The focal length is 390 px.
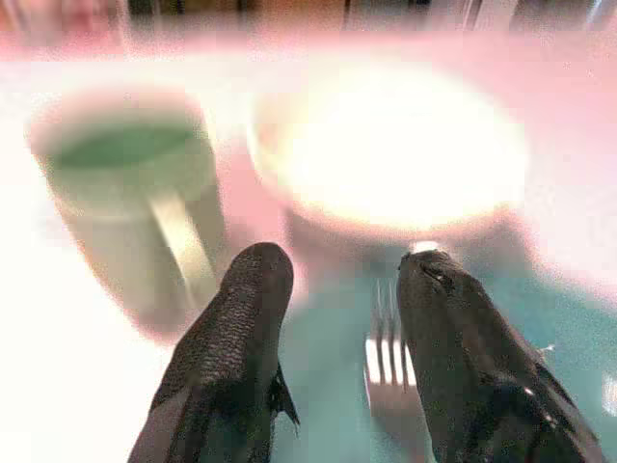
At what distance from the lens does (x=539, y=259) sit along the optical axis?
0.879ft

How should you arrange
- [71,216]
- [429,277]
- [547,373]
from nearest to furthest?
[547,373] → [429,277] → [71,216]

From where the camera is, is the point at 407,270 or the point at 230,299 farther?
the point at 407,270

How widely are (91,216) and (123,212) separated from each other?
0.55 inches

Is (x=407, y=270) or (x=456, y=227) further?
(x=456, y=227)

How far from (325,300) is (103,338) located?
11.8 cm

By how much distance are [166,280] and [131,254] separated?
2.3cm

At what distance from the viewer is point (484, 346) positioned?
0.063 m

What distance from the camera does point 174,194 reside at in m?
0.179

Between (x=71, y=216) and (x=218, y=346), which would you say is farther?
(x=71, y=216)

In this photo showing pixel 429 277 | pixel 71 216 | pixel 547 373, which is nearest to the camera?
pixel 547 373

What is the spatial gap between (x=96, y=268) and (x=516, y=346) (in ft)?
0.623

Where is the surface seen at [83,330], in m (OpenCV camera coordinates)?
(-0.121, 0.052, 0.209)

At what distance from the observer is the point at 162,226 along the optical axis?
17.3 centimetres

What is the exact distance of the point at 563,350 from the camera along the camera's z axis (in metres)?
0.192

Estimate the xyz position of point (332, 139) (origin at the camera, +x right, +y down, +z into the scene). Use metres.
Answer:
(0.016, -0.069, 0.293)

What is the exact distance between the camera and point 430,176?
0.276 m

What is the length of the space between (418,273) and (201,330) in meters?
0.048

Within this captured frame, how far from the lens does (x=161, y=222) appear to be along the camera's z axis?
0.172 m

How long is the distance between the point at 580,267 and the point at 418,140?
140 millimetres

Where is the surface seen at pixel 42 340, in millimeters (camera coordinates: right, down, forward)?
(-139, 56, 204)

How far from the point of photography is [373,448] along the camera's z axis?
0.171 m

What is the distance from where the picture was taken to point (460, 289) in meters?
0.074
